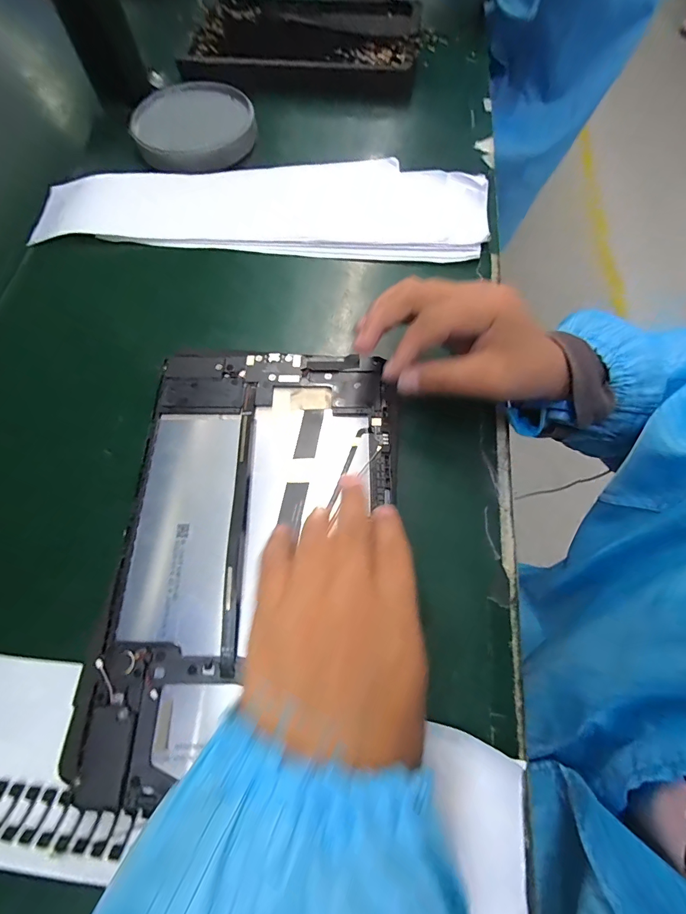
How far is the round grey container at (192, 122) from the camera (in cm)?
36.5
